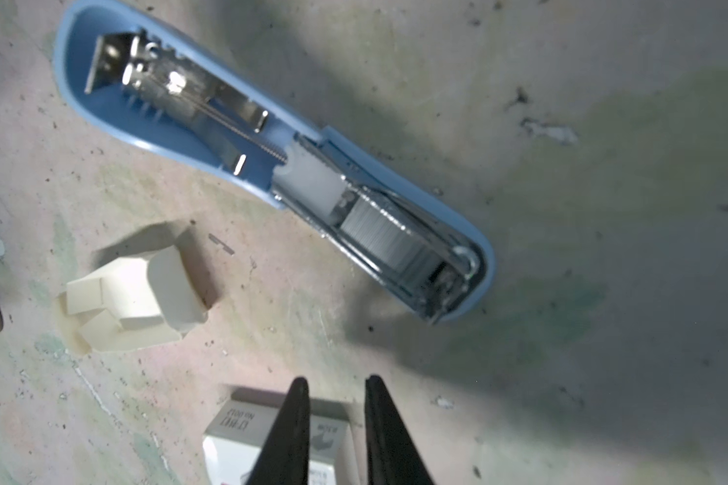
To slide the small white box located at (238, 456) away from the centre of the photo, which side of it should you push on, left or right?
right
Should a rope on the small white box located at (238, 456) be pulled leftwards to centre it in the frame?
no
